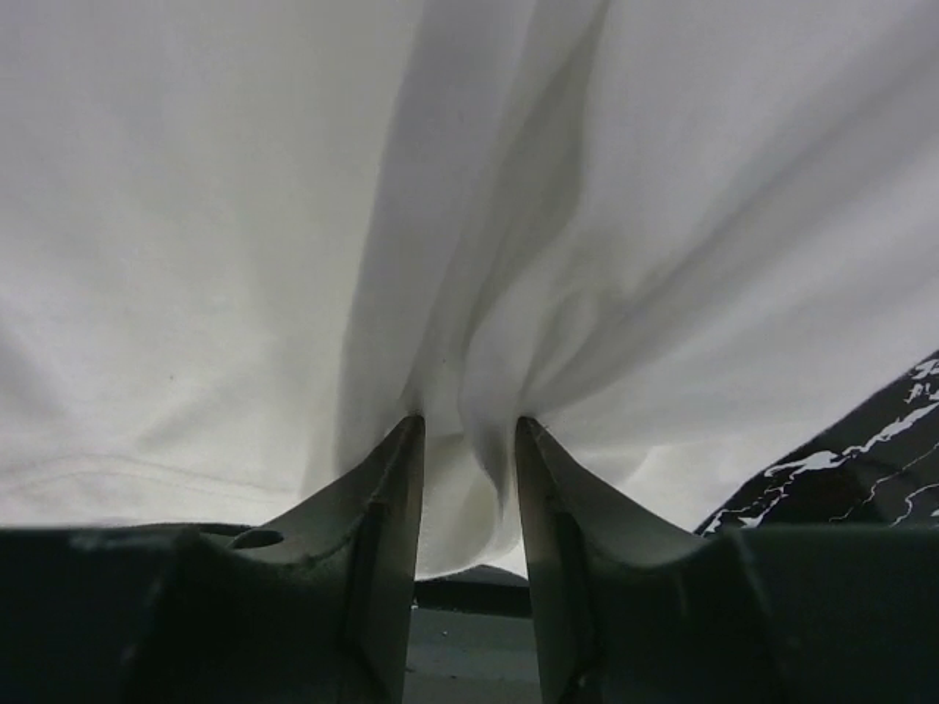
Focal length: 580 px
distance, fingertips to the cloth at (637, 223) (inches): 3
